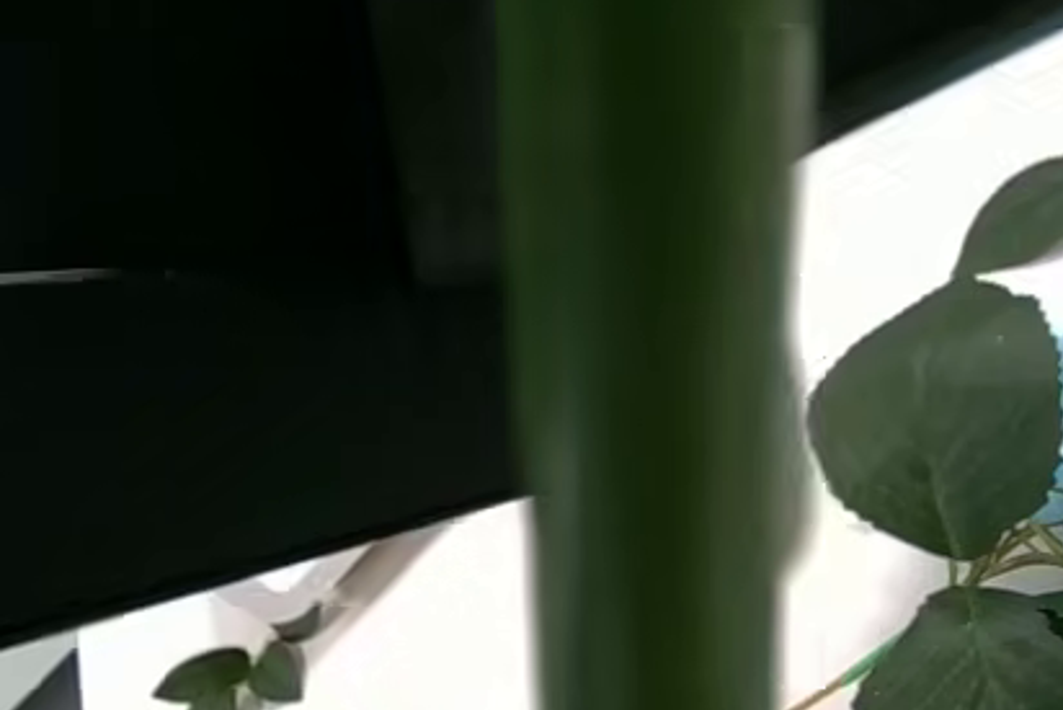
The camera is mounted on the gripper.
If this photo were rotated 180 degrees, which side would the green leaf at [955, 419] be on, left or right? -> left
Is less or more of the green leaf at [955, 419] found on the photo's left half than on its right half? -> less
